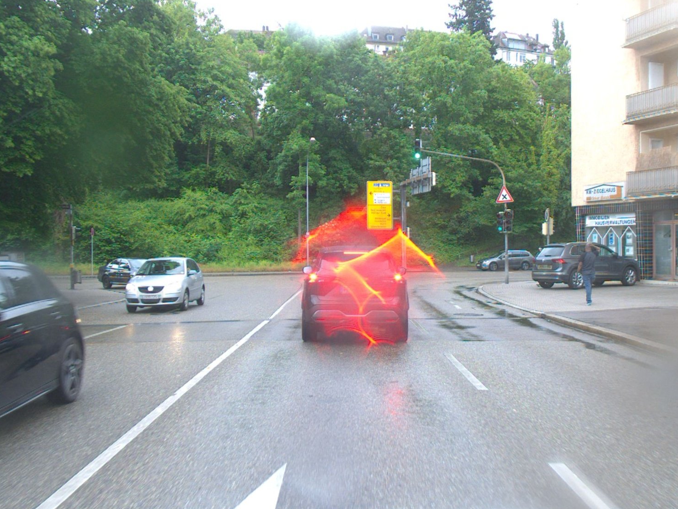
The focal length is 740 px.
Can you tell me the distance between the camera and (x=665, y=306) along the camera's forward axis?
1799 cm

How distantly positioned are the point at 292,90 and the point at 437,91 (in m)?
13.2

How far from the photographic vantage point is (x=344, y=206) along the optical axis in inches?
2473

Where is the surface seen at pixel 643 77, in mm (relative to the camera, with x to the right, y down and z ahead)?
(11996, -6658, 28805)

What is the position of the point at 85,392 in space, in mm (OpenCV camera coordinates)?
(-2693, 1395, 8032)

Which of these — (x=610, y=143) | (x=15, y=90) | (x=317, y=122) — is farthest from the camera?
(x=317, y=122)

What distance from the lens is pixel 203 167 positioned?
2697 inches

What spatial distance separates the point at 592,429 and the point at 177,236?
56.6m

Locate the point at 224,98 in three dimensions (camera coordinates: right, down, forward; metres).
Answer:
(-10.54, -13.75, 68.99)

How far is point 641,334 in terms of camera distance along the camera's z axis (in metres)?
12.5

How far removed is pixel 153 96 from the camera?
80.4ft

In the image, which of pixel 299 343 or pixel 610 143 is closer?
pixel 299 343

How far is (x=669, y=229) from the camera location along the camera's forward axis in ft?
96.0

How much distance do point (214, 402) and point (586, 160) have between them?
91.2ft

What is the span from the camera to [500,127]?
2685 inches

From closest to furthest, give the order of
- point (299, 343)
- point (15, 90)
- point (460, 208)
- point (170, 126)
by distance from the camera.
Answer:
point (299, 343) < point (15, 90) < point (170, 126) < point (460, 208)

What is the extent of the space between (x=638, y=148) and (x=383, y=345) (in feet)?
68.9

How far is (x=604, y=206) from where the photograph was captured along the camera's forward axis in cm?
3107

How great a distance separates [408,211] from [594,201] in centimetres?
3426

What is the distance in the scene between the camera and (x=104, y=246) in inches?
2236

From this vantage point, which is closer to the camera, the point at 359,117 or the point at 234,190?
the point at 359,117

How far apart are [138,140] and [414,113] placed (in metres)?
39.1

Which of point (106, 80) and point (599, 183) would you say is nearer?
point (106, 80)
